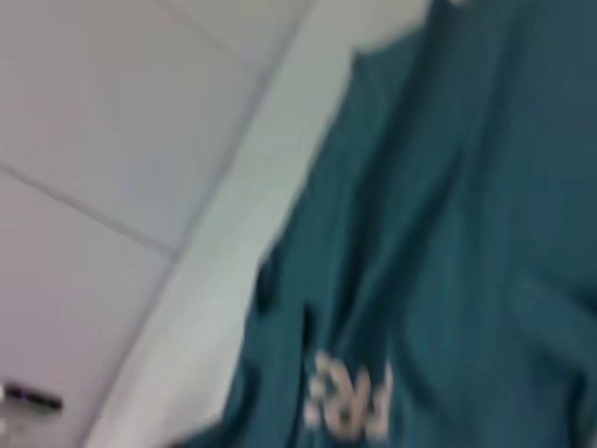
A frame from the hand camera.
Please tell me the depth of the spot at pixel (565, 83) as seen from the camera.
1. 17.0 in
2. 11.9 in
3. 8.3 in
Answer: 1. 17.0 in
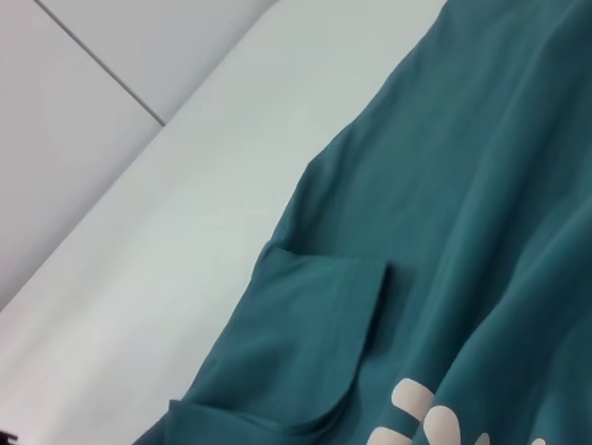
Please tell me the depth of the spot at pixel (3, 243) as seen from the camera.
1. 16.1 in
2. 102.6 in
3. 55.4 in
4. 29.9 in
Answer: 4. 29.9 in
